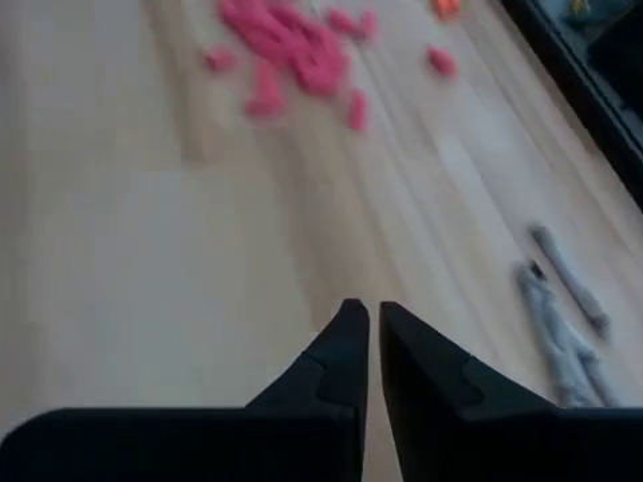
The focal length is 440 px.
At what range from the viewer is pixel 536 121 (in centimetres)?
33.2

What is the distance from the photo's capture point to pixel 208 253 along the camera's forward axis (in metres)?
0.207

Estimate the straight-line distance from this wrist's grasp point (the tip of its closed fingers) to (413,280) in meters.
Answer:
0.127

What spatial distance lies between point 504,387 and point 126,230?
0.599ft

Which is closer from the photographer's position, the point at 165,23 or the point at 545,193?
the point at 165,23

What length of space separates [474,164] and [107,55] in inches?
9.13

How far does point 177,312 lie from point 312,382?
0.458 feet

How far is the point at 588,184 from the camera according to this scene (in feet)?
1.027

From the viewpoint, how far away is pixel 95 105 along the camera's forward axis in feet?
0.754

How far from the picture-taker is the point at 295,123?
10.32 inches

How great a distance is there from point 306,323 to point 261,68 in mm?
158

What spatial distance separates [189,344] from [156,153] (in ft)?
0.333

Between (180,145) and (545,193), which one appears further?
(545,193)

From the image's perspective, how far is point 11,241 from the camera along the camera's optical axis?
186 mm

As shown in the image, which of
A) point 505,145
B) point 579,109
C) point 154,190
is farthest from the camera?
point 579,109

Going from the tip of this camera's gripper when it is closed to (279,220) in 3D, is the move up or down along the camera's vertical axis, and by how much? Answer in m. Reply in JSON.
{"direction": "up", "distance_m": 0.030}

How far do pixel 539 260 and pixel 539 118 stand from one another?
134mm

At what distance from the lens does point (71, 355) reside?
172 millimetres

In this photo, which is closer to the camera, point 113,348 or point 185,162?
point 113,348

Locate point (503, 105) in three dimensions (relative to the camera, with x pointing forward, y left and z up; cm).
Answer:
(33.0, -13.9, 10.4)

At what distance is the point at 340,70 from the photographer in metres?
0.286

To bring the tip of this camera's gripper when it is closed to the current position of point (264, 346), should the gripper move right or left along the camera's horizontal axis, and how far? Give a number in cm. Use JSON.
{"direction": "left", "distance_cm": 3.9}

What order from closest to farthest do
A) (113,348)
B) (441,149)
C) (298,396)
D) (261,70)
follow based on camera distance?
(298,396) < (113,348) < (261,70) < (441,149)

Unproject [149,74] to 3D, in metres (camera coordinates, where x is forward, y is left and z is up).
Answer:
(0.250, 0.097, 0.094)

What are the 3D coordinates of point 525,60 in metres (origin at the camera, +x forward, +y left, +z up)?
(0.370, -0.176, 0.155)

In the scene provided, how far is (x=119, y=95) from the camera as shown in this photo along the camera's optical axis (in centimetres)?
23.7

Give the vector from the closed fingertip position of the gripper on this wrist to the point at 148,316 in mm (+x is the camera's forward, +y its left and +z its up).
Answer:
(78, 87, -13)
